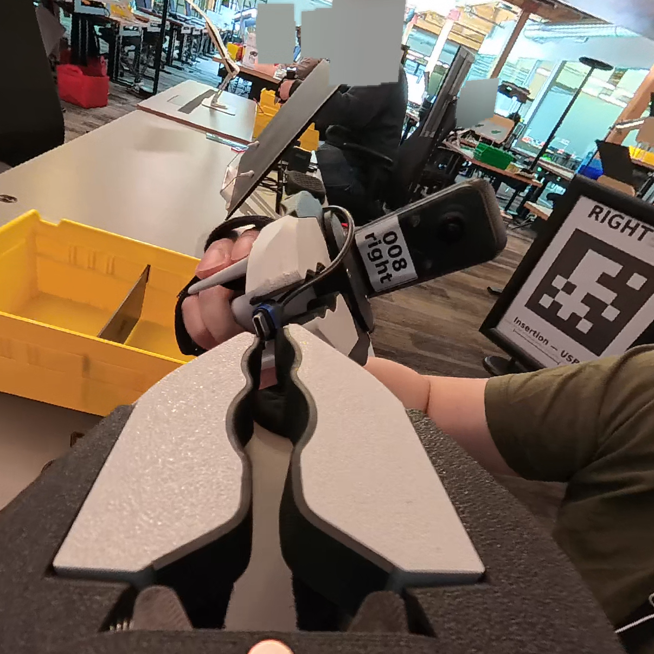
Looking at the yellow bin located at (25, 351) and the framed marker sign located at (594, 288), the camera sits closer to the yellow bin.
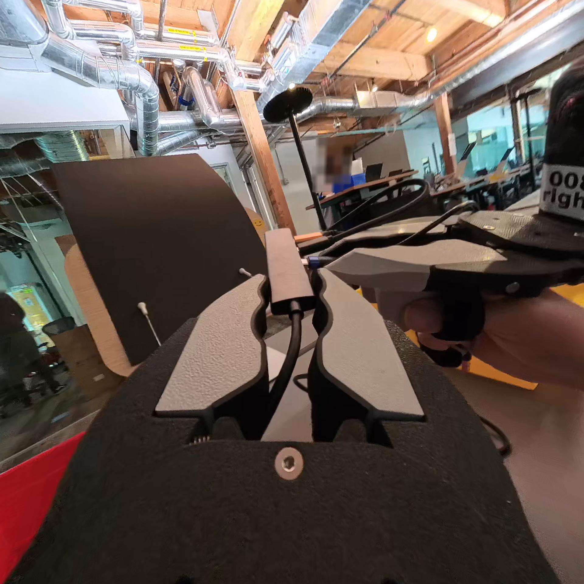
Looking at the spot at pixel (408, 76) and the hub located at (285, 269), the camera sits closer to the hub located at (285, 269).
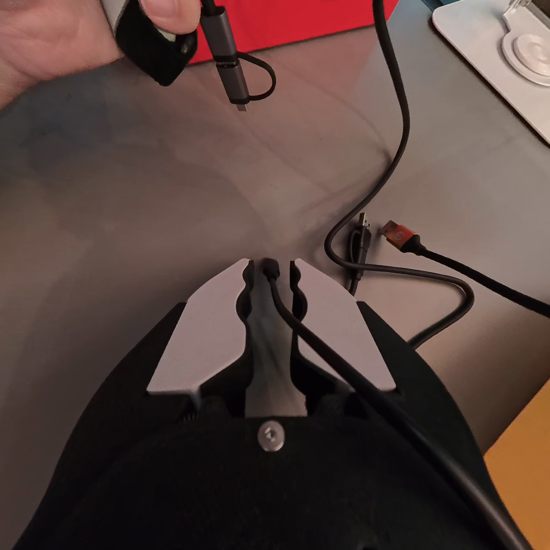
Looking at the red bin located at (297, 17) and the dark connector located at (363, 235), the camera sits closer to the dark connector.
